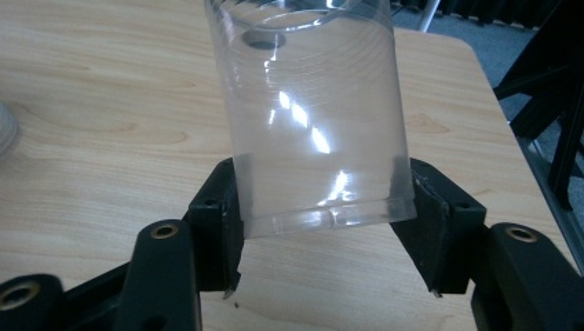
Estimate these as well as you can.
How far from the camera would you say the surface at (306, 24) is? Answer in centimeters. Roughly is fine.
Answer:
8 centimeters.
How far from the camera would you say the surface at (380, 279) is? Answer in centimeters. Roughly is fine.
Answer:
17 centimeters.
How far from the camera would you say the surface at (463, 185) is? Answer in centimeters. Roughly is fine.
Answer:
22 centimeters.
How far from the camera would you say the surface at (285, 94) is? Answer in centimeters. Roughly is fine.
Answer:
8 centimeters.
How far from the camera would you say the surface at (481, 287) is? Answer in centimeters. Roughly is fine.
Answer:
7 centimeters.
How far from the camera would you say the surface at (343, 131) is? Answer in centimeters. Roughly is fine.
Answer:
8 centimeters.
